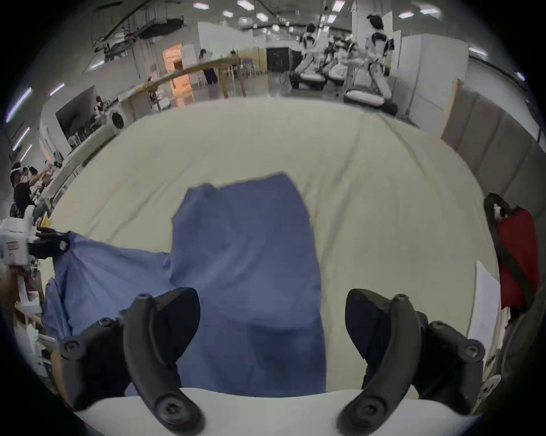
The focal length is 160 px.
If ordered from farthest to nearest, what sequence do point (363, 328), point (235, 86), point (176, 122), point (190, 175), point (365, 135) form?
point (235, 86) > point (176, 122) > point (365, 135) > point (190, 175) > point (363, 328)

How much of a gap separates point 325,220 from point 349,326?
0.143 meters

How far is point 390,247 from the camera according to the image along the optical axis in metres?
0.178

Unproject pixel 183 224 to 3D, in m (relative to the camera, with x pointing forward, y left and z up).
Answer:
(0.211, 0.130, -0.009)

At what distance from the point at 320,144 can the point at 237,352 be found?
389mm

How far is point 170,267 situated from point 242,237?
0.339 feet

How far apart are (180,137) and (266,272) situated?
0.485 meters

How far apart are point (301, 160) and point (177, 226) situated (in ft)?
0.785

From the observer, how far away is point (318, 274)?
16.4 cm

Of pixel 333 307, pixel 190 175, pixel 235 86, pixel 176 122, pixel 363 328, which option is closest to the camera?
pixel 363 328

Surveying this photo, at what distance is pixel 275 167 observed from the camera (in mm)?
280

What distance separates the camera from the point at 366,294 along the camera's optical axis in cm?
7.8

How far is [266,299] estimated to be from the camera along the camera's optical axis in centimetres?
15.3

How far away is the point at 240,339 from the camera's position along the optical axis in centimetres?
12.7

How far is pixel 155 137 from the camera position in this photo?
0.454 meters

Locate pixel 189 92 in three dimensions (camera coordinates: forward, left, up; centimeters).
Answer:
(406.0, 296.2, 448.4)

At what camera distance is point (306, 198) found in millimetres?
231

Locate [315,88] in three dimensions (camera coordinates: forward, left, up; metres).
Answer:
(2.477, -0.849, 2.613)

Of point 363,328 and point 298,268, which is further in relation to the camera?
point 298,268

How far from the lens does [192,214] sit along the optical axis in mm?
219

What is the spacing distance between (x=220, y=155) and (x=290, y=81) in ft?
11.331

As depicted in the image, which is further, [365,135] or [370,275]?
[365,135]

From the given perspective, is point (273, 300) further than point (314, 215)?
No
